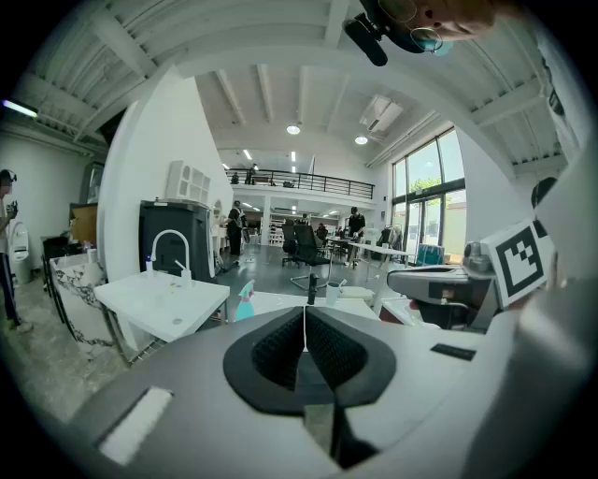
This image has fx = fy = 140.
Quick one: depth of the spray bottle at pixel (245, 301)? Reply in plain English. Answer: It's 0.48 m away.
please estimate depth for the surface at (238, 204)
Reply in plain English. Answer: It's roughly 3.61 m from the lens.
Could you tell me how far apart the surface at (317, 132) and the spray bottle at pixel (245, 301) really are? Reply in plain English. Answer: roughly 7.19 m
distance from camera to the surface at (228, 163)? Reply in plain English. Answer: Somewhere near 6.45 m.
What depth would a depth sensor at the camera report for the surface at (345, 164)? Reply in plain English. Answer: Depth: 5.99 m.
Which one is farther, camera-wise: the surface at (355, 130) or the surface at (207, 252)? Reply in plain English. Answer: The surface at (355, 130) is the farther one.
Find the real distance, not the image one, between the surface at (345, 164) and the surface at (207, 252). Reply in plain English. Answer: roughly 6.64 m
